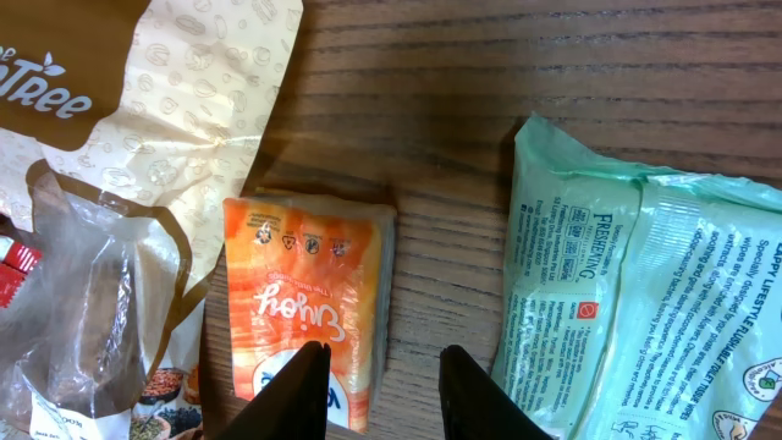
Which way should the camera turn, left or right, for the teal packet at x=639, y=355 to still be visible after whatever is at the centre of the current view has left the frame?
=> right
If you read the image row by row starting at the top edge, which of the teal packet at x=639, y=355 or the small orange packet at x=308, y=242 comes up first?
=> the small orange packet
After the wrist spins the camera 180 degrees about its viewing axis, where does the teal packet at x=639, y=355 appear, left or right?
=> left
